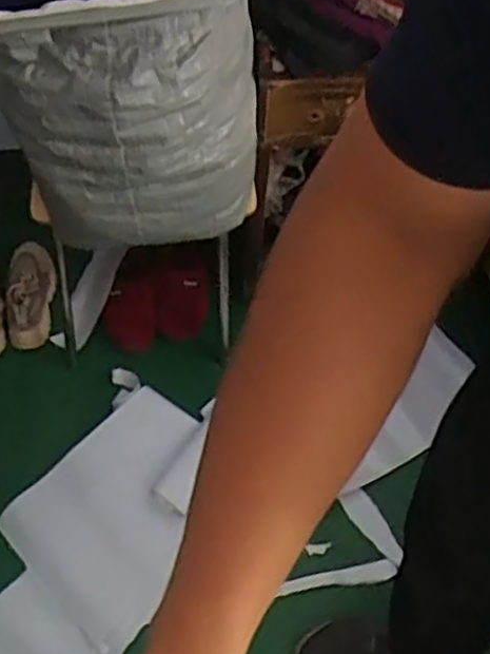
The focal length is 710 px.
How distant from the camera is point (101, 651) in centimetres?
121.7

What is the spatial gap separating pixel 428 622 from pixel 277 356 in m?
0.837

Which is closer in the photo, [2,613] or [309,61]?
[309,61]

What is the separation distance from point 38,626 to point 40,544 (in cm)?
13.6

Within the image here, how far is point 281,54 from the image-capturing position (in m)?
1.076

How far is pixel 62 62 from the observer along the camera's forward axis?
873mm

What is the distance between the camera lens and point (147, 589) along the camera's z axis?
1.276 meters

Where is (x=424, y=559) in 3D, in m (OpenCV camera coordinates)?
(0.252, 0.328, 1.061)

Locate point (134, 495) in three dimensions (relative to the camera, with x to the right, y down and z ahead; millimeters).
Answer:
(-211, 316, 1361)

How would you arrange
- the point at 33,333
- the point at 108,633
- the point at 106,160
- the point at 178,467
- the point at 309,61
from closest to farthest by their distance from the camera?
the point at 106,160 < the point at 309,61 < the point at 108,633 < the point at 178,467 < the point at 33,333

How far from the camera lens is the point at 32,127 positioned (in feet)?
3.060

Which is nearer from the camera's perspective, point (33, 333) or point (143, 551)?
point (143, 551)

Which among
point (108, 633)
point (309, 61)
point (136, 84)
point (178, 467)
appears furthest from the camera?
point (178, 467)

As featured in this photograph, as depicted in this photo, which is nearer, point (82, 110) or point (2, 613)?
point (82, 110)

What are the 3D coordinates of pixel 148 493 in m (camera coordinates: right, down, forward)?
(-0.186, 0.313, 1.363)

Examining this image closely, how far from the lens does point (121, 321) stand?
156.4 centimetres

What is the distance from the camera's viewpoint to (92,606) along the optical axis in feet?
4.108

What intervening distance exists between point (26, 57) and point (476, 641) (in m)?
0.987

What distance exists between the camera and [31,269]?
1.622 m

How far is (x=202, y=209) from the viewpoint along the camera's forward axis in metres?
1.085

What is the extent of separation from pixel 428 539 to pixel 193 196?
0.603 meters

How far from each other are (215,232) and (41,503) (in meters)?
0.608

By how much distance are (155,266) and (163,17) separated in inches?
30.87
